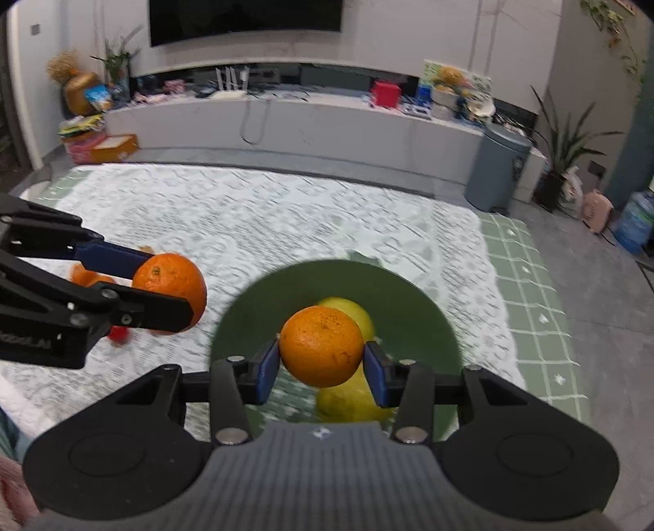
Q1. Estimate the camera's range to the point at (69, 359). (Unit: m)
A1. 0.075 m

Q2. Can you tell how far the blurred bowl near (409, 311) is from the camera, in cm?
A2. 27.0 cm

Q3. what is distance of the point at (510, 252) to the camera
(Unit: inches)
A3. 17.5 in

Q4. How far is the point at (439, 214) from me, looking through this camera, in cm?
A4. 50.0 cm

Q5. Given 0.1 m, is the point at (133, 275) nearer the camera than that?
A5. no

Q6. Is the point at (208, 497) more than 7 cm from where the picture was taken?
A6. no

